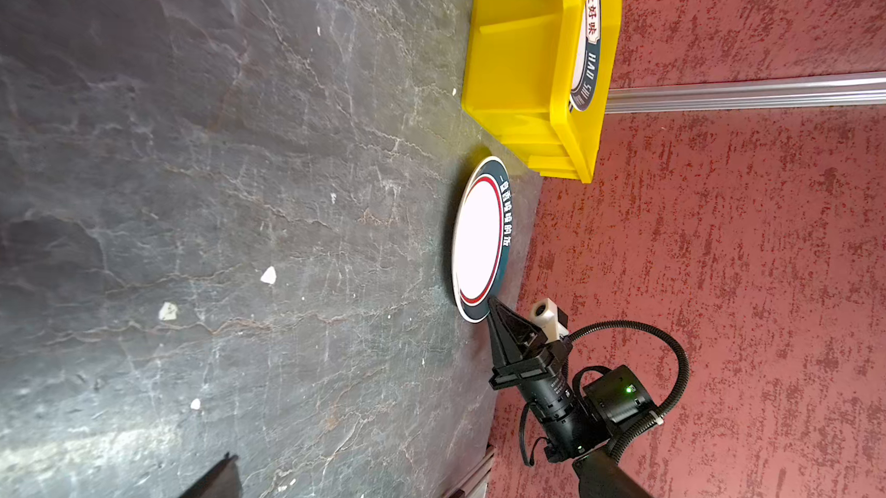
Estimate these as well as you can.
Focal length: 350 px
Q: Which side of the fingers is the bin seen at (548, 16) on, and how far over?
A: Looks like 11.4 cm to the right.
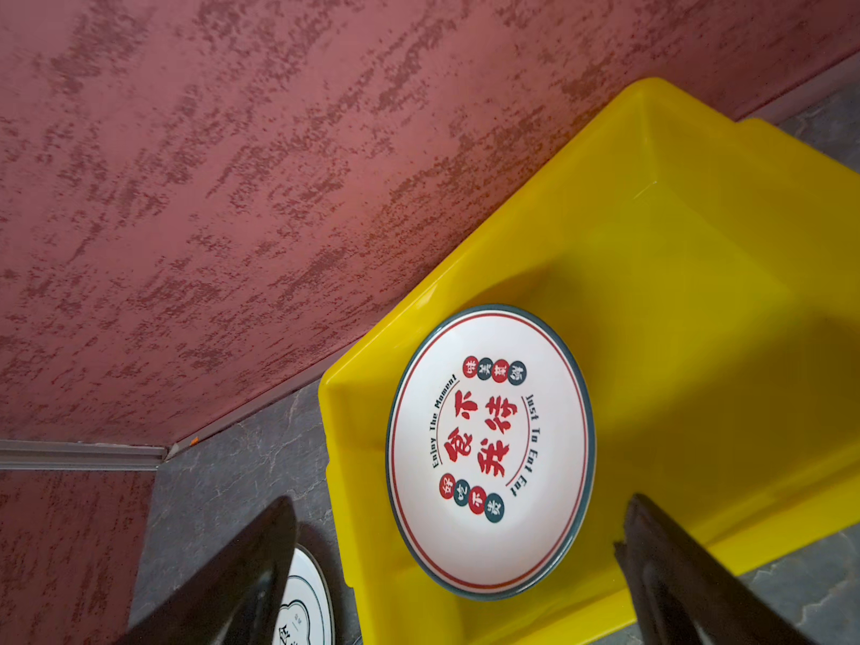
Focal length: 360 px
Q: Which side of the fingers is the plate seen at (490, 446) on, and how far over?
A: Looks like 3.2 cm to the right.
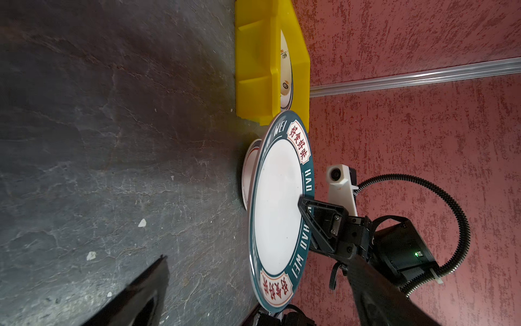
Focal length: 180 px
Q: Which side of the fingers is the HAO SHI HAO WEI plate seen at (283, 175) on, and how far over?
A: Looks like 3.1 cm to the right.
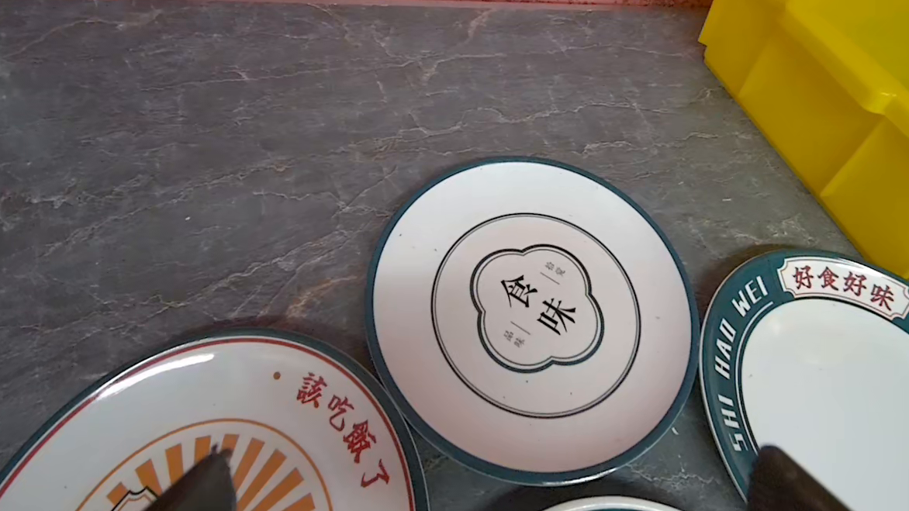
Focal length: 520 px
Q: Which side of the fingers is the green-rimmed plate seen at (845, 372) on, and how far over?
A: Looks like 19.8 cm to the right.
